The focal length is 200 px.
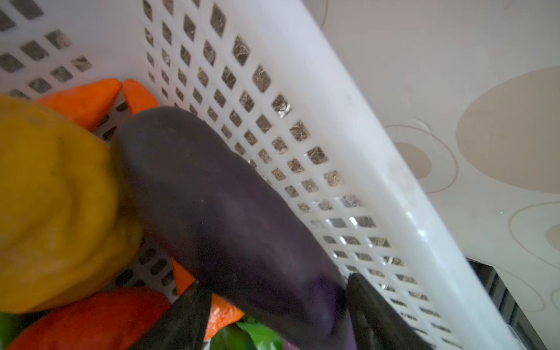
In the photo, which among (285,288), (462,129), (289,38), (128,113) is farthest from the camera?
(462,129)

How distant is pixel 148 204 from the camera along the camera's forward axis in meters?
0.073

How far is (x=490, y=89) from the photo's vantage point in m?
0.146

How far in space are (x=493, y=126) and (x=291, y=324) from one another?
21.1 centimetres

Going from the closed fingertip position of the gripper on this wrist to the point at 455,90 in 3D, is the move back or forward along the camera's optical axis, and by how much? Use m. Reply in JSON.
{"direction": "forward", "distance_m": 0.067}

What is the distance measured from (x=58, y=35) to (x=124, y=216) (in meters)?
0.082

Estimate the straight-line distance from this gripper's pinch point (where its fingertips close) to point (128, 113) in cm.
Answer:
12.8

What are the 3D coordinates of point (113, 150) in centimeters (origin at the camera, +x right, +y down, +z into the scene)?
(-6.4, -0.8, 7.5)

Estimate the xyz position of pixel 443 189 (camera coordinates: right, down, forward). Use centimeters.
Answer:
(19.5, 1.8, 23.2)

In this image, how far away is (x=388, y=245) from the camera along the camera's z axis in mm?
78

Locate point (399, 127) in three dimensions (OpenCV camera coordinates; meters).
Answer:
(0.133, -0.049, 0.218)

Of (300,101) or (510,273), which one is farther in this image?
(510,273)

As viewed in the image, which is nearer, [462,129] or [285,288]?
[285,288]

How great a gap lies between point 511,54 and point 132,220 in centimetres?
24.1

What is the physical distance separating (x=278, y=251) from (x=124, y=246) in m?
0.069

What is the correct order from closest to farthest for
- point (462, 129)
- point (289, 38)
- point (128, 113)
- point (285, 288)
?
point (289, 38) → point (285, 288) → point (128, 113) → point (462, 129)

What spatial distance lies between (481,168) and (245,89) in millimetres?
239

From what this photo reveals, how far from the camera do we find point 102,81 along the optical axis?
10.7 centimetres

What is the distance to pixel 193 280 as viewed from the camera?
0.088 meters

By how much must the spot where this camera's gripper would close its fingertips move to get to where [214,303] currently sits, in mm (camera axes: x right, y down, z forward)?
(-32, 11, 4)

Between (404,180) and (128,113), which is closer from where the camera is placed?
(404,180)

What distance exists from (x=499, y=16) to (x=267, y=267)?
0.635 feet

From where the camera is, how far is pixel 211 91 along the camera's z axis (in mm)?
86

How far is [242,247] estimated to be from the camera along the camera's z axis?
0.241 ft

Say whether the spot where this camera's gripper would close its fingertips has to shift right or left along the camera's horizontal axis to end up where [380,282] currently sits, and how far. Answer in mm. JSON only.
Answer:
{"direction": "right", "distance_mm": 51}

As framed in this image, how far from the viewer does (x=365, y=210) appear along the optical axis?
74 mm

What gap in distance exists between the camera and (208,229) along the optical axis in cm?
7.3
